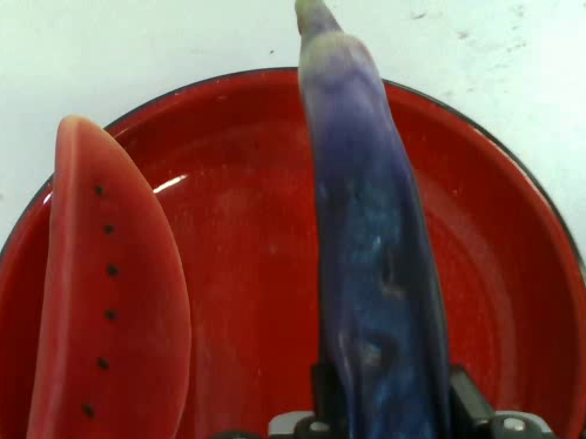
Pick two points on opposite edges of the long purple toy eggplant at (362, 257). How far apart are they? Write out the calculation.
Real size ≈ 2.6 cm
Endpoints: (321, 260), (431, 252)
Size in the image = sqrt((431 - 321)^2 + (260 - 252)^2) = 110 px
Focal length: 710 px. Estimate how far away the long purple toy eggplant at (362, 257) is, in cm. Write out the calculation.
Depth = focal length * real size / size in the image = 710 * 2.6 / 110 = 16.8 cm
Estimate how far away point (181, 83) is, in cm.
37.0
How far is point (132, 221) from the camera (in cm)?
28.6
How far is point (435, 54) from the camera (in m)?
0.36
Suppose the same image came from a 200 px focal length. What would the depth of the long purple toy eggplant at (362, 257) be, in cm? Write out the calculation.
Depth = focal length * real size / size in the image = 200 * 2.6 / 110 = 4.7 cm
